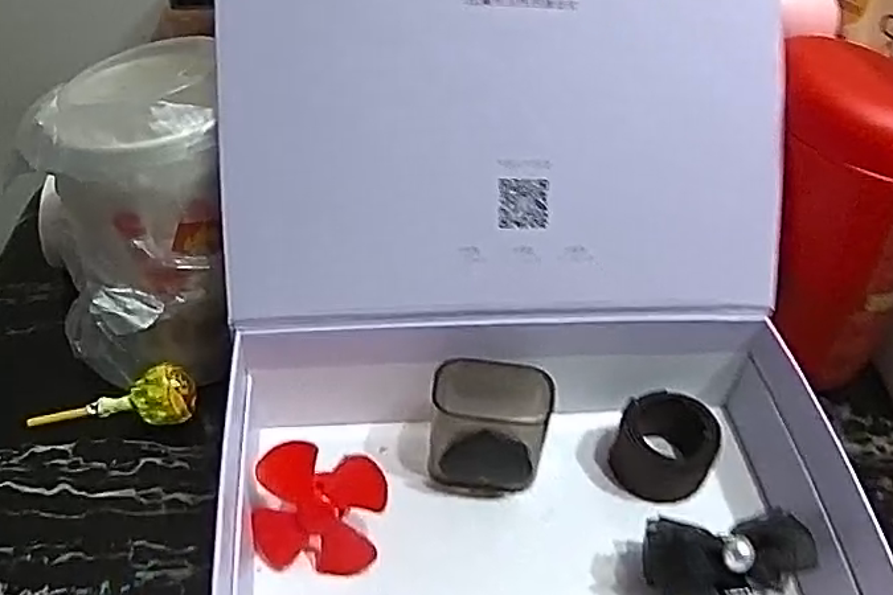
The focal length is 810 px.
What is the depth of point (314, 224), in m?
0.30
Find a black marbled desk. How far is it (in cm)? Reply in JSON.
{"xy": [25, 520], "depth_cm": 31.5}
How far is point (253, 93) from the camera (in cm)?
28.0
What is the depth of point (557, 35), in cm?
27.8
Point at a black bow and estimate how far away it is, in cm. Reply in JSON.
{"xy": [720, 559], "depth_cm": 26.8}
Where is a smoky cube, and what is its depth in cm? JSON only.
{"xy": [491, 427], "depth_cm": 29.7}
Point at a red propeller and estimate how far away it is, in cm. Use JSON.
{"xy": [319, 509], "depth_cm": 29.0}
